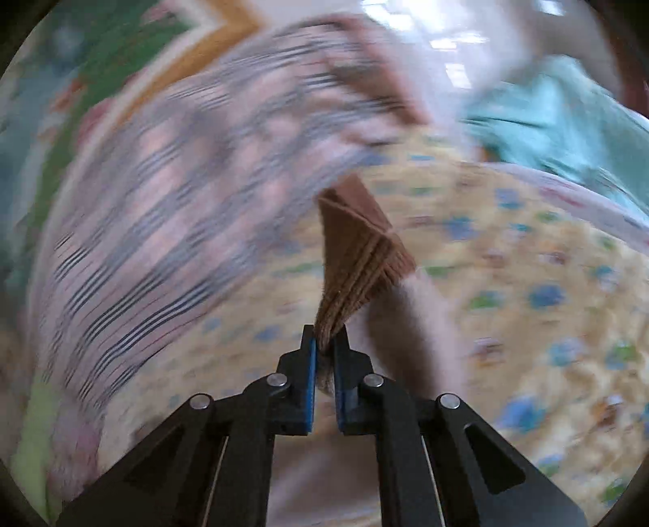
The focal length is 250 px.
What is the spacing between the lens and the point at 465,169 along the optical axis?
11.54 inches

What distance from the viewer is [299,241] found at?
38.7 cm

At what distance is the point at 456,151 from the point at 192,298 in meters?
0.532

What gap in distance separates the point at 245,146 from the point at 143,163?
19.0cm

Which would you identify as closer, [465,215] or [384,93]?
[465,215]

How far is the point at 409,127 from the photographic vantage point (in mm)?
359

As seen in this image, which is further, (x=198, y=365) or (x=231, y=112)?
(x=198, y=365)

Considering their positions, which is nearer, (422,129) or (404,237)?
(404,237)

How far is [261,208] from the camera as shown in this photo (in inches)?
15.47

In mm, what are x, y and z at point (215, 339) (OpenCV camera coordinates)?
(-186, 127, 396)

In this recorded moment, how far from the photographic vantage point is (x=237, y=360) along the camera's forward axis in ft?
1.091

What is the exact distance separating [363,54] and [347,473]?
547 millimetres

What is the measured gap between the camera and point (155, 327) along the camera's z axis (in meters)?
0.447

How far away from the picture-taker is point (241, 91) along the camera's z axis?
30.3 centimetres

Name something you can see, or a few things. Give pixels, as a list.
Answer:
- brown ribbed sleeve cuff (357,260)

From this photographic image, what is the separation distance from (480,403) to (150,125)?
58.7 centimetres

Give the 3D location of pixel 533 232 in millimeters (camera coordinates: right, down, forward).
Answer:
(228, -38, 196)

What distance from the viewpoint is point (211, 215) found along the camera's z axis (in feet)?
1.235
